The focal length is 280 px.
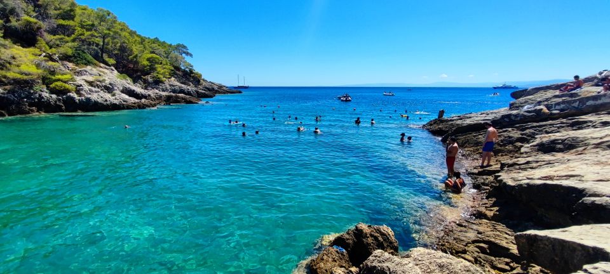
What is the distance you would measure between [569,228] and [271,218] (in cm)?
924

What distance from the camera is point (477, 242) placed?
945cm

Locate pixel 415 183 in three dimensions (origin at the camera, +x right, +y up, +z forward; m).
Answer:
(6.23, -2.63, 15.97)

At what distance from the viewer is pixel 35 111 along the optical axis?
1581 inches

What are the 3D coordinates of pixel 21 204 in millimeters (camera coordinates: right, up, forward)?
(-12284, -2930, 12297)

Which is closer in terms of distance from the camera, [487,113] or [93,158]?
[93,158]

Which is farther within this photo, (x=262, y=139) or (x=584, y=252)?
(x=262, y=139)

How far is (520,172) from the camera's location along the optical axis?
13117 mm

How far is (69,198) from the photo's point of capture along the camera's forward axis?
43.0 ft

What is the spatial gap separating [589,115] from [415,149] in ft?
36.3

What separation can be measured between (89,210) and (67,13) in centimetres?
7864

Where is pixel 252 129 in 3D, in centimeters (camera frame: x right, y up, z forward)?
(-667, 101, 3612)

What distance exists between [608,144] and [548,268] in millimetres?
10452

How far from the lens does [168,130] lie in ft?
107

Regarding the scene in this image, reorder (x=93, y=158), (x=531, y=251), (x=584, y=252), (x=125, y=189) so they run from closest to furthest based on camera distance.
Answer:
(x=584, y=252), (x=531, y=251), (x=125, y=189), (x=93, y=158)

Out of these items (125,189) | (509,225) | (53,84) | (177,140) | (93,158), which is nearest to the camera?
(509,225)

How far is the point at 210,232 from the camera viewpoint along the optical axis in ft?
34.8

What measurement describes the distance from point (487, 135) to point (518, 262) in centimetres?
1104

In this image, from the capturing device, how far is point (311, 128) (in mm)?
37406

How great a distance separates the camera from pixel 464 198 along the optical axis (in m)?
13.7

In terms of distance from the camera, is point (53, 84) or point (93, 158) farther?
point (53, 84)

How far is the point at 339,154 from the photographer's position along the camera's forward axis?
75.7 feet

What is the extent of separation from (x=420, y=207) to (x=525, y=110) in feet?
54.1
